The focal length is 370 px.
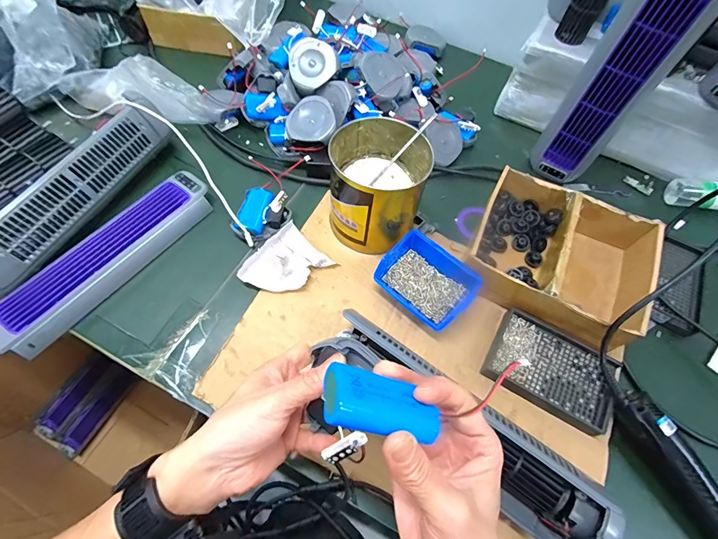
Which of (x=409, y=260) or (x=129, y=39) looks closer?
(x=409, y=260)

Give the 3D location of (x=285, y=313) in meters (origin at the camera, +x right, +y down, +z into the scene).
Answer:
(-0.090, 0.054, 0.447)

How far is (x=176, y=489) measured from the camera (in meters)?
0.24

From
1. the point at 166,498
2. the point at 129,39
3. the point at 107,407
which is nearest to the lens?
the point at 166,498

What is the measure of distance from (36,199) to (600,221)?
0.70 m

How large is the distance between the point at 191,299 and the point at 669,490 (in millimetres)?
564

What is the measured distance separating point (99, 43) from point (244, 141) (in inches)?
13.15

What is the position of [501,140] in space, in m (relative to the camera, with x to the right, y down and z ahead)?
(0.243, -0.220, 0.624)

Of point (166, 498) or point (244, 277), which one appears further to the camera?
point (244, 277)

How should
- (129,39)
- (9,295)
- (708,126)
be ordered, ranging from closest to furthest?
1. (9,295)
2. (708,126)
3. (129,39)

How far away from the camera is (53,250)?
44.9 cm

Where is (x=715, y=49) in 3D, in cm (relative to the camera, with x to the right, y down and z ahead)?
(47.8, -29.5, 49.0)

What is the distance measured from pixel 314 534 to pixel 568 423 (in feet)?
1.01

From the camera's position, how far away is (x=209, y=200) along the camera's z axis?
1.691 ft

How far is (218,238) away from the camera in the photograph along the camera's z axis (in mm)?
492

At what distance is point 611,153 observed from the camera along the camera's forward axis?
1.980 ft

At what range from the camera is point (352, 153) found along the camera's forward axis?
19.04 inches

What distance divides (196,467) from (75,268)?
361mm

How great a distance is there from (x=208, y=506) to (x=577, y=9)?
0.73m

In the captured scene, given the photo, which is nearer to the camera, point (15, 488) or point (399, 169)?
point (399, 169)

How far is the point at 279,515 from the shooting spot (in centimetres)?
41.0

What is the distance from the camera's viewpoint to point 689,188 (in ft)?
1.79

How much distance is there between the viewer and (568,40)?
1.816ft
